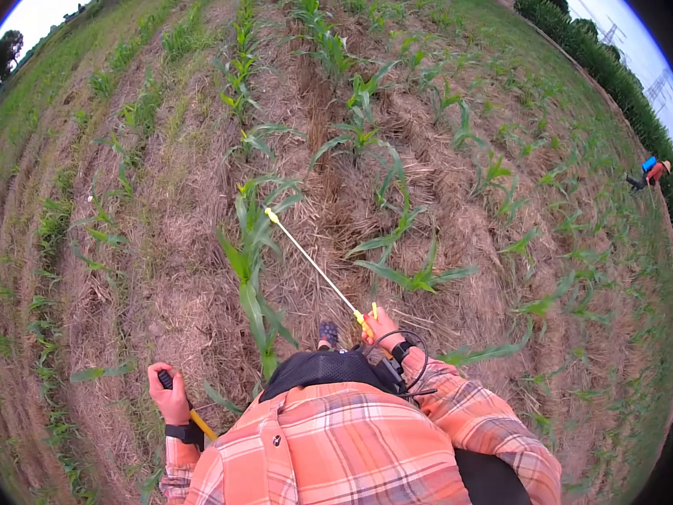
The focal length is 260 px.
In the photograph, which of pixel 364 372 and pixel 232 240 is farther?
pixel 232 240

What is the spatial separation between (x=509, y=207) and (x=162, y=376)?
6.673ft

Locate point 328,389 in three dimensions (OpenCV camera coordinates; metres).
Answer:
(-0.009, 0.186, 0.318)

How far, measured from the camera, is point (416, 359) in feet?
1.473

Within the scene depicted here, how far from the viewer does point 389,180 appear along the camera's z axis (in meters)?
1.310

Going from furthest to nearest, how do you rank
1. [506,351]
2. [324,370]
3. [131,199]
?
[131,199]
[506,351]
[324,370]

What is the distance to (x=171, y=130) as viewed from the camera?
126.6cm

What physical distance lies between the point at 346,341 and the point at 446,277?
0.559 m

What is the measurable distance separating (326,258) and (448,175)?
0.991 m

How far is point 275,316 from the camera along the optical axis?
924 millimetres

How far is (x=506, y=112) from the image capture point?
205.7 centimetres

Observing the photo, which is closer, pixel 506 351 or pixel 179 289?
pixel 506 351

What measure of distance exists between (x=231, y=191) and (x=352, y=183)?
67.5cm

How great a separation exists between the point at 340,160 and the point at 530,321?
4.731 ft

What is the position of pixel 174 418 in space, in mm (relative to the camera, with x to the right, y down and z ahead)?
(-267, 277, 302)

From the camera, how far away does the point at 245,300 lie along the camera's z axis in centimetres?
76.9

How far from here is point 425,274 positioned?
3.420ft

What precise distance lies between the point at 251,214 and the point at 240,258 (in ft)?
0.900

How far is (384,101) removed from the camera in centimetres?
166.4

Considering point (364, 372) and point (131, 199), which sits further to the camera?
point (131, 199)

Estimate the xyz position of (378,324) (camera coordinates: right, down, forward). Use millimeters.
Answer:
(93, 158, 550)

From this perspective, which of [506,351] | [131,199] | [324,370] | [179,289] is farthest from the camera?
[131,199]

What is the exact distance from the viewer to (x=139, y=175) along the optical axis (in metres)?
1.260
